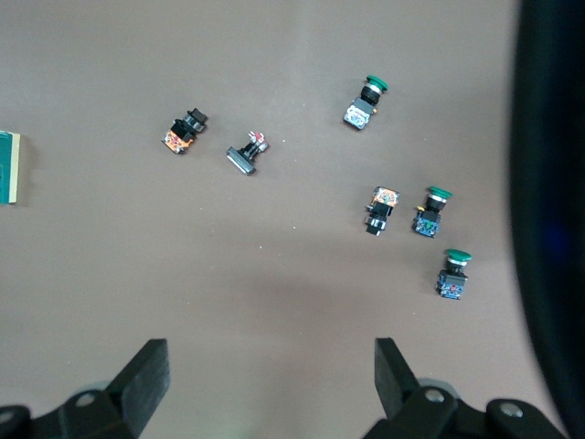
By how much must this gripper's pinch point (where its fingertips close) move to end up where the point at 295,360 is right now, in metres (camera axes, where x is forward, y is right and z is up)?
(0.477, 0.012, -0.194)

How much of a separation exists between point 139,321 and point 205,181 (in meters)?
0.286

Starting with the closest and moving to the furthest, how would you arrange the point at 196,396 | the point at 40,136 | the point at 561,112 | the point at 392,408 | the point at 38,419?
the point at 38,419 → the point at 392,408 → the point at 561,112 → the point at 40,136 → the point at 196,396

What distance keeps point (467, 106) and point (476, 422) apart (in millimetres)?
573

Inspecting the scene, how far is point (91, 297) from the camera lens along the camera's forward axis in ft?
2.103

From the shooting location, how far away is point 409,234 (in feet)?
1.966

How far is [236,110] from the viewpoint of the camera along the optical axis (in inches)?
22.97

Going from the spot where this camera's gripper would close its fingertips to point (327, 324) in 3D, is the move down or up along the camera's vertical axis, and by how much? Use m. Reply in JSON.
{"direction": "down", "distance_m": 0.124}

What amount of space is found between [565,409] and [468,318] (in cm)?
24.7

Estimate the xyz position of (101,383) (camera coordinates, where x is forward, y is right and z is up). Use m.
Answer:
(0.664, -0.367, -0.308)

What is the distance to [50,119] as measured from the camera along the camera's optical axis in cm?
59.8

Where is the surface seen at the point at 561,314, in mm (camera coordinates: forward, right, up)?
(608, 464, -162)

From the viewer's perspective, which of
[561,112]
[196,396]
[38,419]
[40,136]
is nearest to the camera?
[38,419]

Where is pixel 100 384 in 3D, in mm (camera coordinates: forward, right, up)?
(664, -369, -310)

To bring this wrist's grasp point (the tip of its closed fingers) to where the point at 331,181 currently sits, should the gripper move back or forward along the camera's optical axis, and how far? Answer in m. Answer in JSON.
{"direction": "forward", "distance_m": 0.429}

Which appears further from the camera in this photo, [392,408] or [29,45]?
[29,45]

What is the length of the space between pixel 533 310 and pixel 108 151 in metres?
0.784

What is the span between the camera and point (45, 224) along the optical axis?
626 millimetres

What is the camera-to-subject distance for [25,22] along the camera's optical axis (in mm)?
577

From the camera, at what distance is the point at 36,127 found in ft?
1.972

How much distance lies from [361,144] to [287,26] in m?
0.222

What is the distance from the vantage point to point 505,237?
0.593 metres

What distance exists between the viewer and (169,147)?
1.885 feet

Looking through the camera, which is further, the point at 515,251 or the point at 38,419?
the point at 515,251

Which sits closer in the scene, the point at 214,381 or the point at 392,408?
the point at 392,408

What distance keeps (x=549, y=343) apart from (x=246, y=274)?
0.547 metres

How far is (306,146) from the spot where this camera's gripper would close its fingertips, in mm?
461
